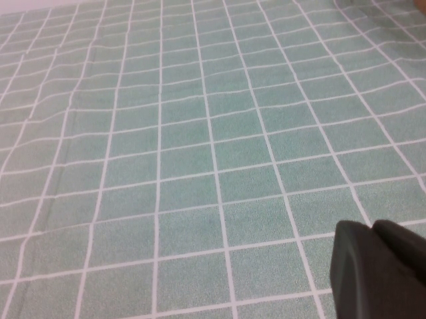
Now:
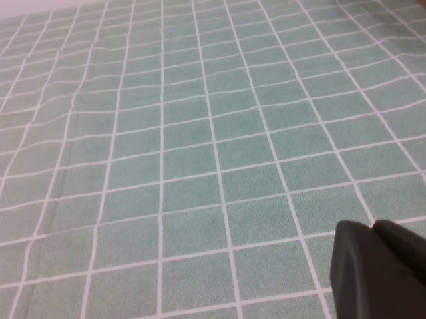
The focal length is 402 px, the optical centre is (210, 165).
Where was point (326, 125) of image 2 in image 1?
[323, 127]
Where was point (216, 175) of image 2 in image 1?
[213, 175]
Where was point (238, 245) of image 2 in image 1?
[234, 246]
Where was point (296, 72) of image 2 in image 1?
[294, 74]
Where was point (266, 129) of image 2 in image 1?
[263, 131]
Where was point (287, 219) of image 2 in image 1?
[283, 220]
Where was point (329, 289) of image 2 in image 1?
[324, 291]
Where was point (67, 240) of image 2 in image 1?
[62, 238]
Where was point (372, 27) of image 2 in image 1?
[370, 31]
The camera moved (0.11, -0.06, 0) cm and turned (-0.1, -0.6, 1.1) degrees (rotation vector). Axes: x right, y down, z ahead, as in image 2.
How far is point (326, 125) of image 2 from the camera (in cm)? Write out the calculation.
In image 1: (323, 127)
Lens distortion: small
Without the rotation = (323, 127) rotated by (0.1, 0.6, -1.1) degrees = (327, 124)
Disparity in x = 327 - 326 = 1 px, too small to triangulate
Depth ~ 34.5 cm
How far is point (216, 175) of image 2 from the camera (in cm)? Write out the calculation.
In image 1: (213, 175)
Lens distortion: small
Without the rotation = (213, 175) rotated by (0.1, 0.6, -1.1) degrees = (217, 174)
Disparity in x = 217 - 216 = 1 px, too small to triangulate
Depth ~ 32.2 cm
